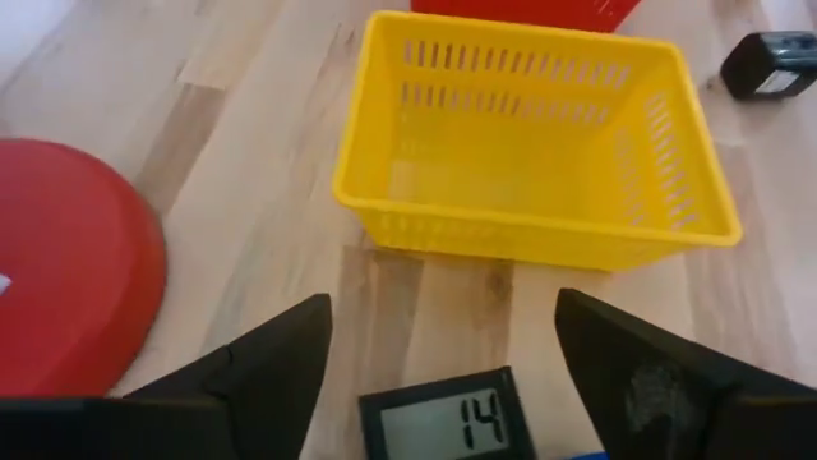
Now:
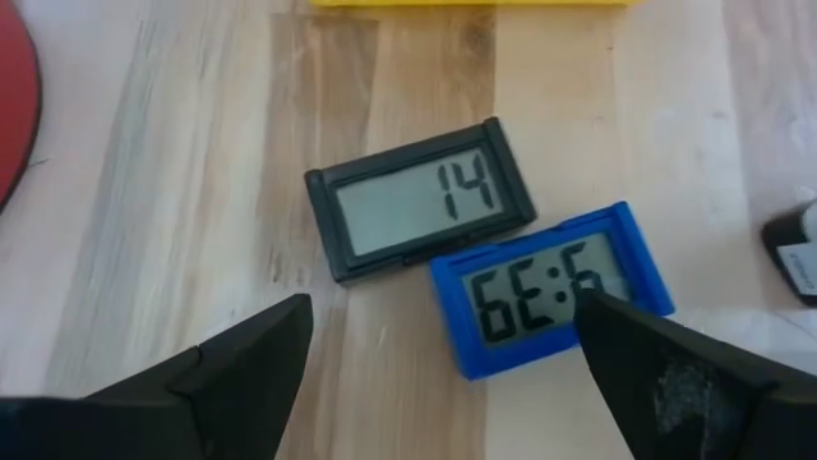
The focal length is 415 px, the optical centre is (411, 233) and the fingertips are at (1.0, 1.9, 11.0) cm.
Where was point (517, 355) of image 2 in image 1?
out of view
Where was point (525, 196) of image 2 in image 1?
[527, 439]
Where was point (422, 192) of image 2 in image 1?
[447, 421]
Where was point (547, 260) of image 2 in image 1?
out of view
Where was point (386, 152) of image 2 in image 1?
[421, 385]
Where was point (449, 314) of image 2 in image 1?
out of view
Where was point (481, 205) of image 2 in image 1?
[493, 438]
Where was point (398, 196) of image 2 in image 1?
[429, 422]
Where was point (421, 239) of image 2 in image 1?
out of view
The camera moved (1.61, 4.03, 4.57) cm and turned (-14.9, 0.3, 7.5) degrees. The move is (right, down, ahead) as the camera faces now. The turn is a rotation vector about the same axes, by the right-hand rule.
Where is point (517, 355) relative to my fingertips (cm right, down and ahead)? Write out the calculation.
Same point in image 1: out of view, so can't triangulate
Estimated depth ≈ 11.3 cm
Right of the camera = (x − centre x) × depth / focal length = (517 − 411) × 11.3 / 415 = 2.9 cm
Down from the camera = (y − centre y) × depth / focal length = (355 − 233) × 11.3 / 415 = 3.3 cm
Offset = (right, down, depth) − fingertips = (2.9, 3.3, 11.3) − (1.0, 1.9, 11.0) = (1.9, 1.4, 0.3) cm
If I closed now, would that point be between the fingertips? maybe
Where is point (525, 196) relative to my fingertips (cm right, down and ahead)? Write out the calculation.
Same point in image 1: (527, 439)
Lens distortion: small
Without the rotation = (527, 439) rotated by (14.9, -0.3, -7.5) degrees = (532, 303)
Disparity in y = 303 − 196 = 107 px
Pixels from centre = 303 − 233 = 70 px
Depth = (focal length × move down − pixels from centre × move ahead) / disparity = (415 × 4.03 − 70 × 4.57) / 107 = (1672.45 − 319.9) / 107 = 1352.55 / 107 = 12.6 cm
Right of the camera = (x − centre x) × depth / focal length = (525 − 411) × 12.6 / 415 = 3.5 cm
Down from the camera = (y − centre y) × depth / focal length = (196 − 233) × 12.6 / 415 = -1.1 cm
Offset = (right, down, depth) − fingertips = (3.5, -1.1, 12.6) − (1.0, 1.9, 11.0) = (2.5, -3.0, 1.6) cm
If I closed now, would that point be between the fingertips? no
